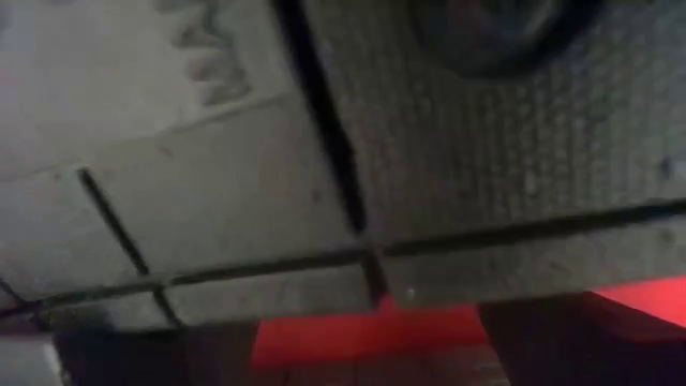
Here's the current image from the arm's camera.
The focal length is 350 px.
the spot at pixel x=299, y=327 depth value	0.124 m
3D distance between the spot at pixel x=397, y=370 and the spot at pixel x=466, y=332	0.030 m
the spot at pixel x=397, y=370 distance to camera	0.127 m
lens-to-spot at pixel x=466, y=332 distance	0.130 m
